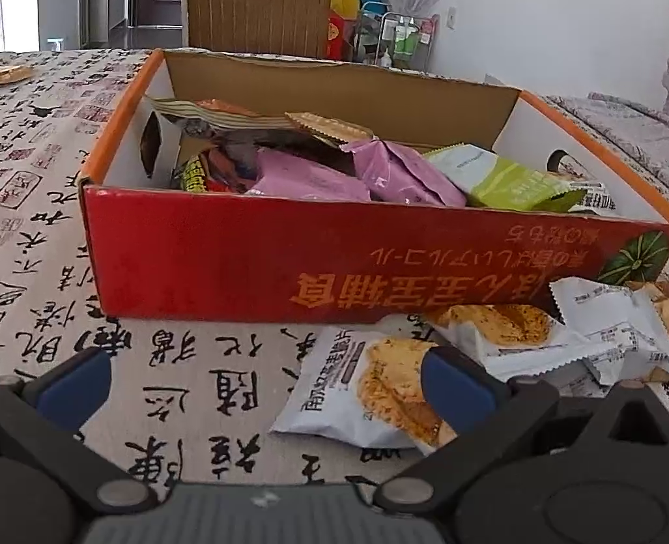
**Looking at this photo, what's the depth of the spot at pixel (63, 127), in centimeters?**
Approximately 35.0 centimeters.

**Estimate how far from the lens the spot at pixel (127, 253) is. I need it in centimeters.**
Around 18.1 centimeters.

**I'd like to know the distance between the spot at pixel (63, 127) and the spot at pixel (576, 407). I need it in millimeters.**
About 408 millimeters.

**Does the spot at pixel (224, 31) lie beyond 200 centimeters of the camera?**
No.

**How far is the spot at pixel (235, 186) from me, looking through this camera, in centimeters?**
Around 25.4 centimeters.

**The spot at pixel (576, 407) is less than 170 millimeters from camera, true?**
Yes.

